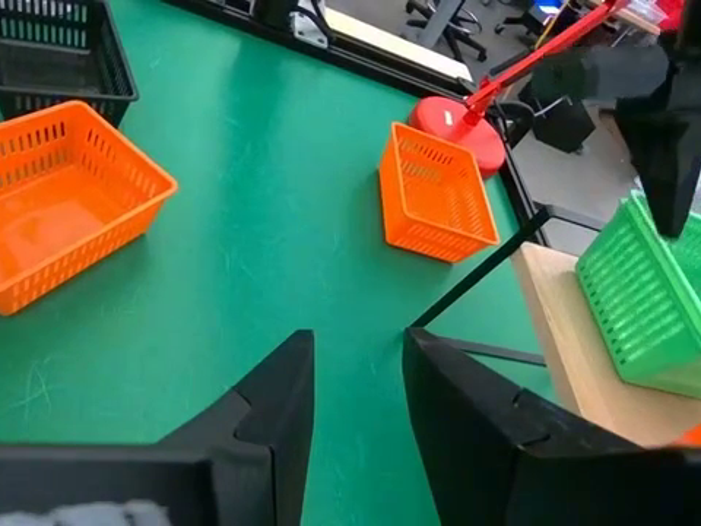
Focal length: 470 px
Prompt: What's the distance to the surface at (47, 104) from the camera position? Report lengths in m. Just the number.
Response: 0.351

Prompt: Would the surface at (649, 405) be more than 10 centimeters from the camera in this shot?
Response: yes

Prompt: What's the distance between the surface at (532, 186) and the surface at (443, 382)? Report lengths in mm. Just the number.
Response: 2611

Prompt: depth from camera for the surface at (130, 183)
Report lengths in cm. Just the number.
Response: 35.7

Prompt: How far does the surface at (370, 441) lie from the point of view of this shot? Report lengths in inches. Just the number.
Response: 13.8

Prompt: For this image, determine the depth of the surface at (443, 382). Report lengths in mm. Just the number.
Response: 82

